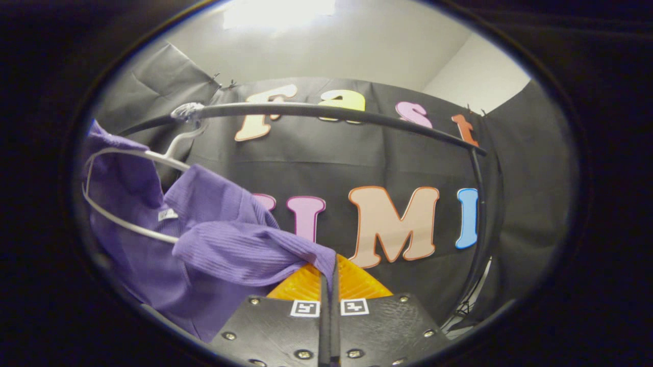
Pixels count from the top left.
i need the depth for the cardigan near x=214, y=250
Roughly 4.7 in from the viewpoint.
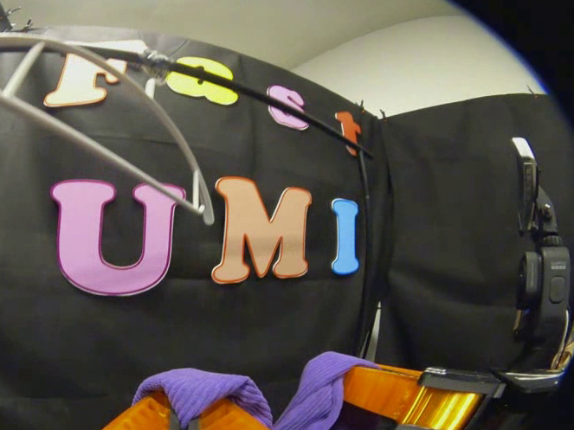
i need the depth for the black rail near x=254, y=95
Roughly 13.2 in from the viewpoint.
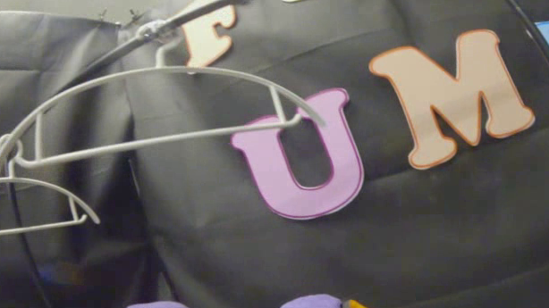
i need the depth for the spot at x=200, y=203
Roughly 27.8 in from the viewpoint.
